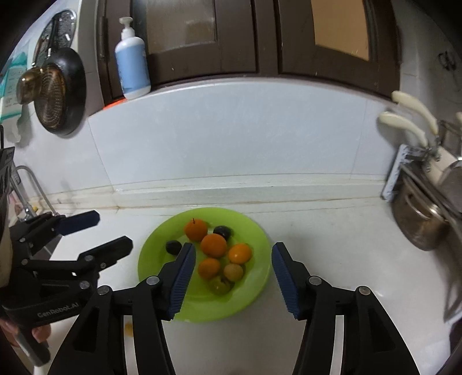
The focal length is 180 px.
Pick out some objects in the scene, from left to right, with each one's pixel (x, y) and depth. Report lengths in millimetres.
- dark purple fruit: [173, 247]; 269 mm
- orange fruit: [195, 230]; 288 mm
- green plate: [199, 304]; 206 mm
- orange fruit: [208, 268]; 234 mm
- orange fruit: [213, 245]; 255 mm
- green fruit: [219, 285]; 214 mm
- dark purple fruit: [224, 231]; 287 mm
- light brown round fruit: [234, 273]; 231 mm
- orange fruit: [239, 253]; 249 mm

